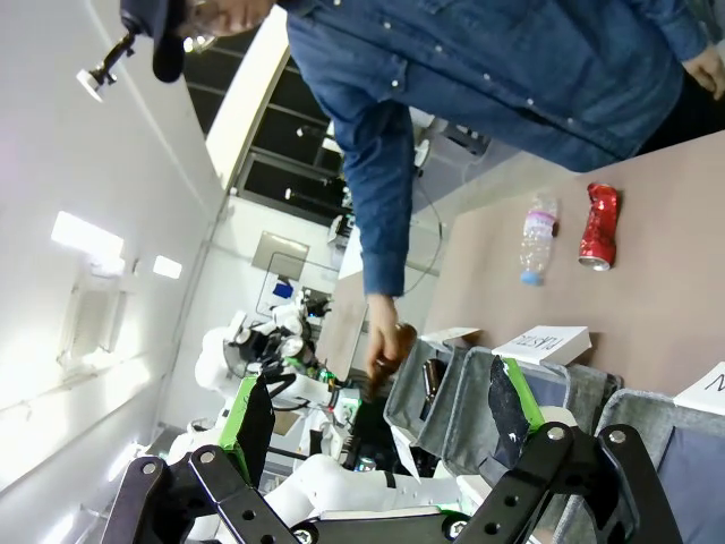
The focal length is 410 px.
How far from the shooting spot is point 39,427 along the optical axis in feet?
6.161

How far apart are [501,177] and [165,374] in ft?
15.627

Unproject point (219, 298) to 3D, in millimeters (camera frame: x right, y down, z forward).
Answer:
(-1927, 228, 5340)

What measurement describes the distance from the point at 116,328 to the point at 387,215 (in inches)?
124.44

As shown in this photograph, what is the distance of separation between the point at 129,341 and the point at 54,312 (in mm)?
1459

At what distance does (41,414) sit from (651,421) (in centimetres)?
284.6

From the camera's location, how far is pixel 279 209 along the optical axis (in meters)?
5.206

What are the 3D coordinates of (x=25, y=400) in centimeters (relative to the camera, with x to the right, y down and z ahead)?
(-198.5, 70.0, 178.6)

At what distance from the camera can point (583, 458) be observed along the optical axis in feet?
0.319

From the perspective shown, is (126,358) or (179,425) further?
(179,425)

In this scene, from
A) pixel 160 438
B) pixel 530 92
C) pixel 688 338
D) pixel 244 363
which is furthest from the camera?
pixel 160 438

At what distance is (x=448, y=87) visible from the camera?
22.68 inches

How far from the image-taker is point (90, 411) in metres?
2.654

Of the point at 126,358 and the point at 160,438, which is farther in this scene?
the point at 160,438

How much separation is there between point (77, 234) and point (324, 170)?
3394 mm

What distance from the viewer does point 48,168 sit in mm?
1644

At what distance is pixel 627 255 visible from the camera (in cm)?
51.6

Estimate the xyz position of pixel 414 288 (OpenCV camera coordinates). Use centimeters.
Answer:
(38.8, 5.2, 313.5)

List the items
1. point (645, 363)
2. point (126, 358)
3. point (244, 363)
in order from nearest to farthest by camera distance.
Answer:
point (645, 363)
point (244, 363)
point (126, 358)

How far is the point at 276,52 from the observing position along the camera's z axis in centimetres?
462.9

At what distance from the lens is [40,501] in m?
1.971

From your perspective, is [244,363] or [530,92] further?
[244,363]

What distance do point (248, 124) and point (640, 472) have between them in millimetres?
5271
